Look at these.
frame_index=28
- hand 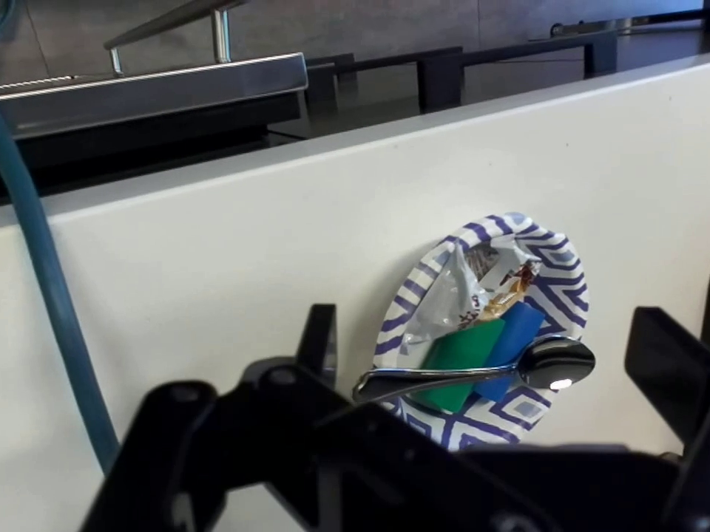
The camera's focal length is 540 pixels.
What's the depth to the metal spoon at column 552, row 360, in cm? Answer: About 31.3 centimetres from the camera.
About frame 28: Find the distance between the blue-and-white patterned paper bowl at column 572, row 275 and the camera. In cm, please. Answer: 31.3 centimetres, roughly.
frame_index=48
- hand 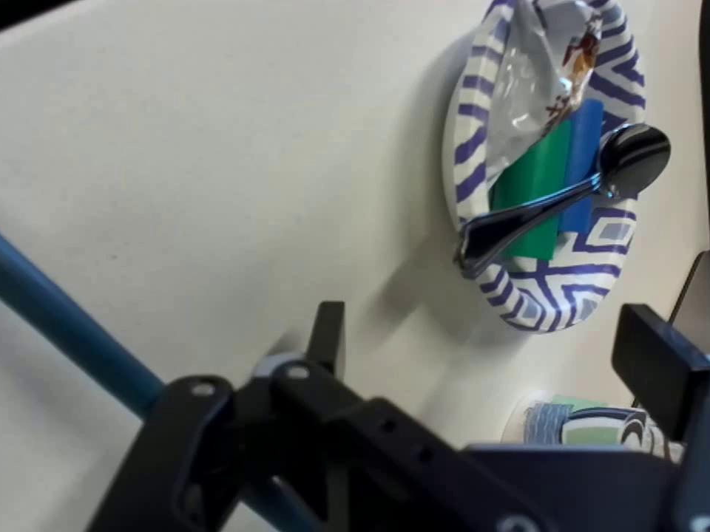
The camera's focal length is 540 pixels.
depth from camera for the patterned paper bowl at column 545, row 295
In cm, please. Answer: Depth: 23.5 centimetres.
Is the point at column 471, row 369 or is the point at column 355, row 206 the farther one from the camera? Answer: Farther: the point at column 471, row 369
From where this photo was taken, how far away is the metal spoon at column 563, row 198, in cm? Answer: It's 20.8 centimetres away.
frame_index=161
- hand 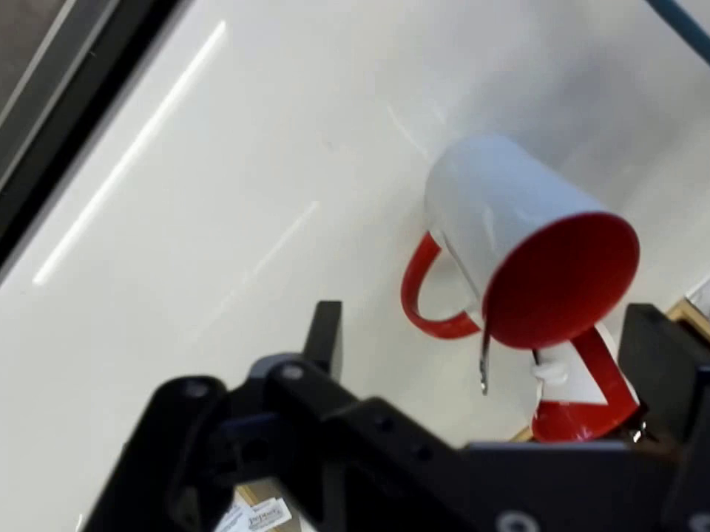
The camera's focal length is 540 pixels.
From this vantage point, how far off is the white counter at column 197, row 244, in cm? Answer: That's 34.0 centimetres.
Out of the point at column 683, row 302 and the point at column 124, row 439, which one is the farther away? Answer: Probably the point at column 683, row 302.
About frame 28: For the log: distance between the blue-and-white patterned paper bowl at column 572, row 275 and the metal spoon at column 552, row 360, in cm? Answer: Around 5.1 centimetres, point to point.
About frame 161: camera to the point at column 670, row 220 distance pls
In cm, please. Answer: That's 43.2 centimetres.
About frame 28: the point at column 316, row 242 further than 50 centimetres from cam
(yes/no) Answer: No.
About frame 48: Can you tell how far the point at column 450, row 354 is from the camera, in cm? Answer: Roughly 23.7 centimetres.
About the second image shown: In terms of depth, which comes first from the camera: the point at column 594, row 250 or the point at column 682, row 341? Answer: The point at column 682, row 341 is nearer.
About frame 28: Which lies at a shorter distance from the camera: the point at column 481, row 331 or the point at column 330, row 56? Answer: The point at column 481, row 331 is the nearer one.
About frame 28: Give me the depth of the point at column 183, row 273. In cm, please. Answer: The depth is 23.6 centimetres.
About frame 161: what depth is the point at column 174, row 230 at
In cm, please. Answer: Roughly 33.2 centimetres from the viewpoint.
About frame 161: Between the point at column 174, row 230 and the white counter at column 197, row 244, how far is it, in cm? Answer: approx 1.6 centimetres
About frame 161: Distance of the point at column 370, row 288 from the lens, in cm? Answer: The point at column 370, row 288 sits about 39.9 centimetres away.
